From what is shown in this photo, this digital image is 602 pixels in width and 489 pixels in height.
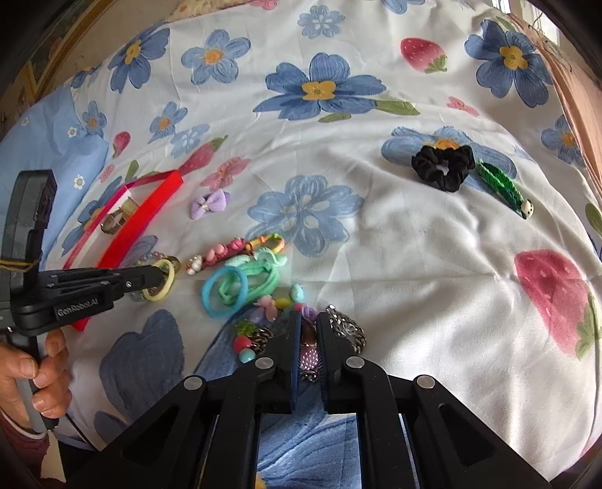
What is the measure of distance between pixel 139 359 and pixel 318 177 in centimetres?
24.2

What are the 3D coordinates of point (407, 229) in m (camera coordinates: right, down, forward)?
(0.082, -0.023, 0.173)

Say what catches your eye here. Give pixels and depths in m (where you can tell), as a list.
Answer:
- chunky bead-and-chain bracelet (346,327)
- yellow hair tie (170,282)
- black scrunchie (442,166): 0.198 m
- green clip (500,188)
- blue hair tie (206,297)

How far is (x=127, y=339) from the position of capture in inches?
5.92

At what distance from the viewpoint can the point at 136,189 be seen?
0.381 m

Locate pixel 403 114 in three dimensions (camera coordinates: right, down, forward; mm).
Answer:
(169, -247, 317)

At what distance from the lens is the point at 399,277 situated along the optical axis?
145 mm

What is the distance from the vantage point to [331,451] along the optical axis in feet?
0.280

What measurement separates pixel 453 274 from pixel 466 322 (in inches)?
1.49

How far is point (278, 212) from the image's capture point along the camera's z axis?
0.220m

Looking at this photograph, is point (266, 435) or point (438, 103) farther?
point (438, 103)

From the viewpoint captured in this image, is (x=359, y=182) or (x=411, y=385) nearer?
(x=411, y=385)

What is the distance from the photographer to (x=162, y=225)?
265 millimetres

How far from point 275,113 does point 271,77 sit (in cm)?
14.3

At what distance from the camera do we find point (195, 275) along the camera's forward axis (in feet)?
0.607

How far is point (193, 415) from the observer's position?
0.048 metres

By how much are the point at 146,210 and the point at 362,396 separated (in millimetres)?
348

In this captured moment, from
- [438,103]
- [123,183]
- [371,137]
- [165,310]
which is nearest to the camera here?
[165,310]
